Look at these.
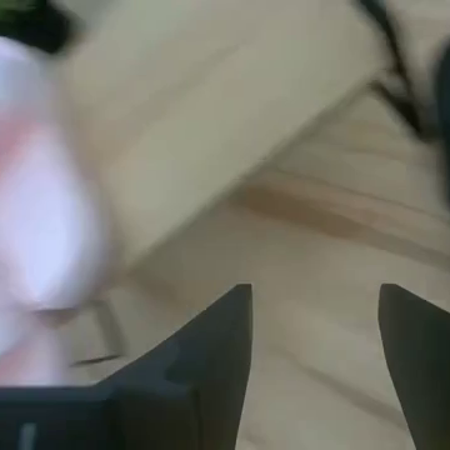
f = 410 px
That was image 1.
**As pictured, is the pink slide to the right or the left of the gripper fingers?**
left

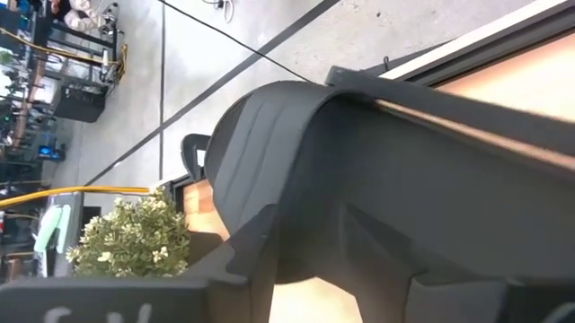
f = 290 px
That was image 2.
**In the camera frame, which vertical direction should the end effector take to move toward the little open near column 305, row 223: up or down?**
down

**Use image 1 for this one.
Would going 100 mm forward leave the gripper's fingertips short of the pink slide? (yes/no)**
Yes

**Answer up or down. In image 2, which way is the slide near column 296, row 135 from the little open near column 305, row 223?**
up

